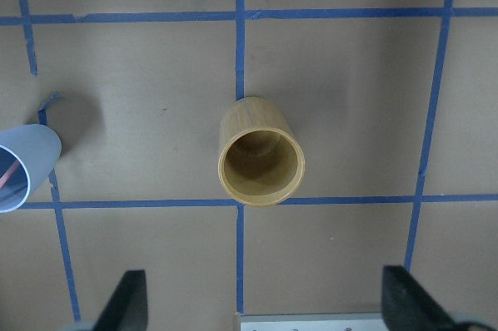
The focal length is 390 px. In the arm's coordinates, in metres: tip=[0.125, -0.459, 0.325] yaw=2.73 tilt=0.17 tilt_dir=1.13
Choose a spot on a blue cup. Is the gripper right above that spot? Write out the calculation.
Blue cup: pixel (34, 145)
Where the gripper would land: (244, 114)
Offset right in the image ≈ -0.236 m
Offset up in the image ≈ -0.019 m
Image right, in the arm's axes = (cos(yaw), sin(yaw)) = (cos(2.73), sin(2.73)) = (-0.916, 0.400)
Image up, in the arm's axes = (-sin(yaw), cos(yaw)) = (-0.400, -0.916)
Move = offset right × image right + offset up × image up = -0.236 × (-0.916, 0.400) + (-0.019) × (-0.400, -0.916) = (0.224, -0.077) m
Goal = tip + move = (0.125, -0.459) + (0.224, -0.077) = (0.349, -0.536) m
Distance to move = √(0.224² + (-0.077)²) = 0.237 m
Lined up (within 0.02 m)? 0.237 ≥ 0.02, so no
